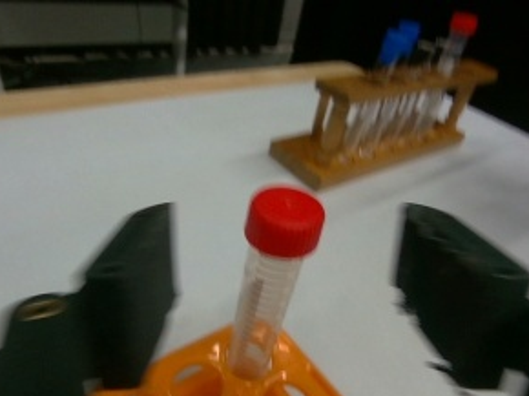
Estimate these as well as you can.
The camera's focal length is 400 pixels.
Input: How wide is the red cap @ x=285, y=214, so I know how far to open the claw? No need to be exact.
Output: 2 centimetres.
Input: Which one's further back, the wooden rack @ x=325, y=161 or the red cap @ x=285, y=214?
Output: The wooden rack.
